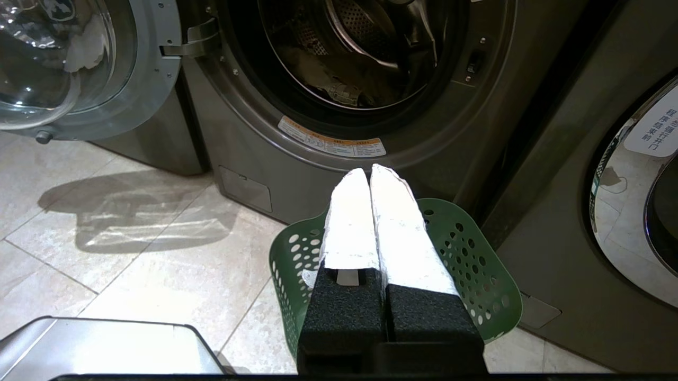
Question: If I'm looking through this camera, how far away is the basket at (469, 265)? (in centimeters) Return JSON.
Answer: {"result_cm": 68}

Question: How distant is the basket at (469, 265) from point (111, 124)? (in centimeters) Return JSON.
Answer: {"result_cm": 79}

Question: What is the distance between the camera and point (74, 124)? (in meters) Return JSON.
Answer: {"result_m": 0.69}

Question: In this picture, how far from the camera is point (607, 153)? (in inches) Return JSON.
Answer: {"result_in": 19}

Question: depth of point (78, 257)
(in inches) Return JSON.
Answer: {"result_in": 34}

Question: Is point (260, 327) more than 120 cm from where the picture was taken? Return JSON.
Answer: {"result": false}

